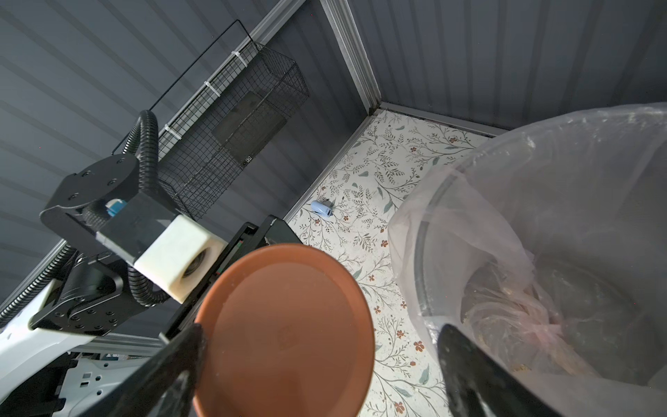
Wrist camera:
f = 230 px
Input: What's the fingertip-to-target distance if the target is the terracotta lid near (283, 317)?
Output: 19 mm
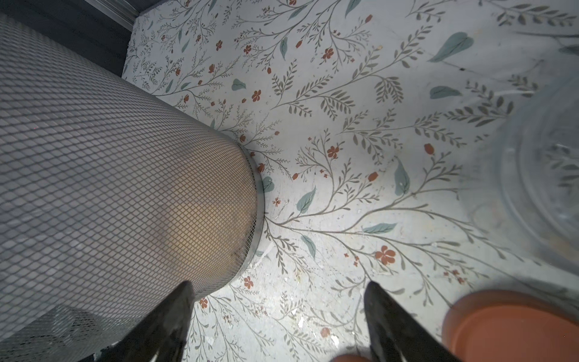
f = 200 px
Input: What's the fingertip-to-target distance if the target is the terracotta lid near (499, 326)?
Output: 149 mm
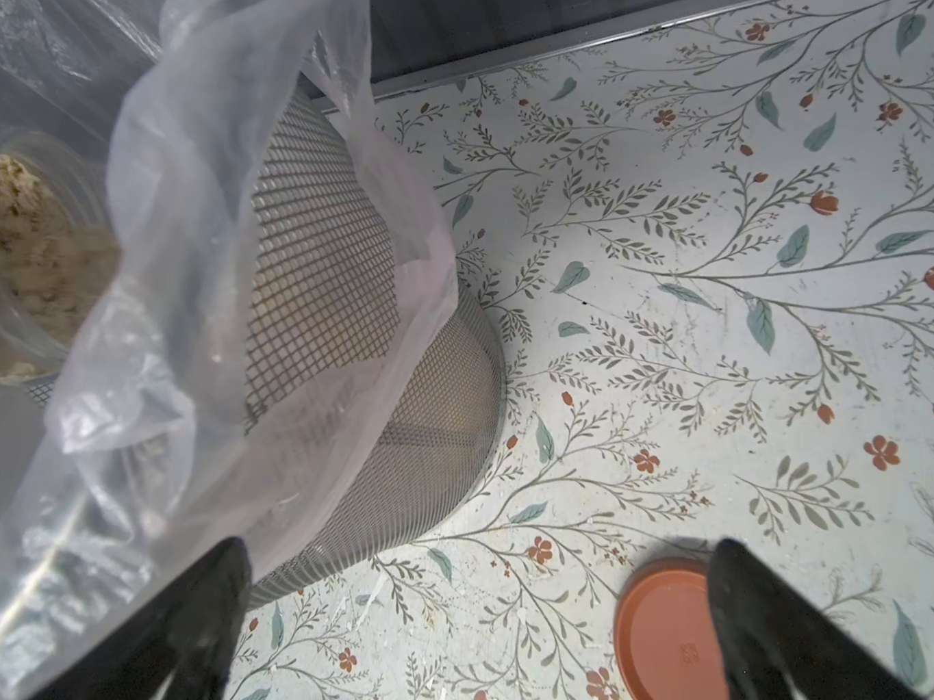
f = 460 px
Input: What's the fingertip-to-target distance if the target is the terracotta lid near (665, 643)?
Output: 246 mm
